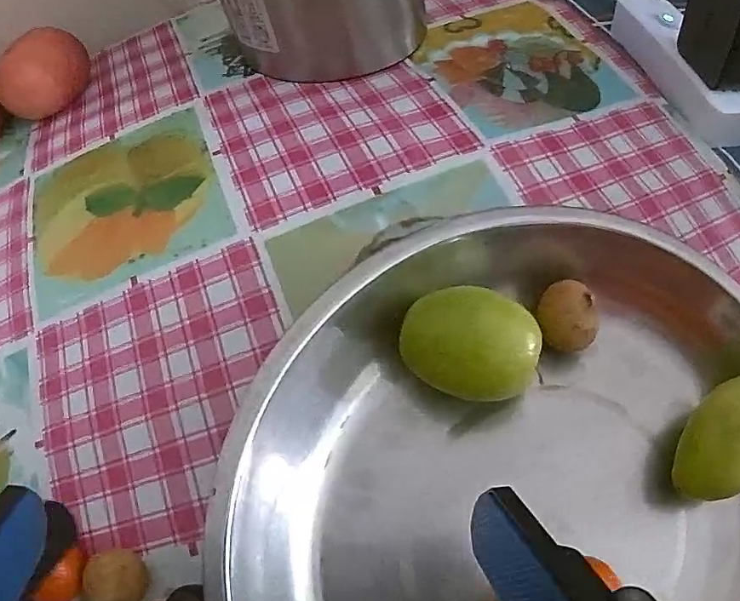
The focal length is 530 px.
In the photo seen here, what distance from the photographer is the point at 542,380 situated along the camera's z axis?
19.0 centimetres

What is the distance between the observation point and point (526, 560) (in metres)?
0.090

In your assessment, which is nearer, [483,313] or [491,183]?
[483,313]

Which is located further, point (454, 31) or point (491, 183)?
point (454, 31)

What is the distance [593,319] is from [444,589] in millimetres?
108

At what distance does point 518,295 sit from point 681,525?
11.1cm

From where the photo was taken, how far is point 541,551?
8.8 cm

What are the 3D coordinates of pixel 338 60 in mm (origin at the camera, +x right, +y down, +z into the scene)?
(-12, -135, 273)

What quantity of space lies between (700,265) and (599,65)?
16.0 centimetres

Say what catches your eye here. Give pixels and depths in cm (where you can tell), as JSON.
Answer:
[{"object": "steel bowl", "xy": [258, 441], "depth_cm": 15.9}, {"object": "small brown fruit", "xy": [569, 315], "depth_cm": 18.1}, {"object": "power strip", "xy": [684, 75]}, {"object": "orange", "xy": [600, 570]}]

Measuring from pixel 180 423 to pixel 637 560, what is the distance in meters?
0.185

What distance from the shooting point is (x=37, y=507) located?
0.288 feet

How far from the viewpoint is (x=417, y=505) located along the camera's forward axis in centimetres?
17.3

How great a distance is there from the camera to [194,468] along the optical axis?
7.23 inches

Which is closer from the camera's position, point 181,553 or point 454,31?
point 181,553

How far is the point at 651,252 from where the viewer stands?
0.182 meters

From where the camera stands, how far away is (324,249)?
0.226 meters

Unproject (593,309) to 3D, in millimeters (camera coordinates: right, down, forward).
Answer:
(83, 2, 181)
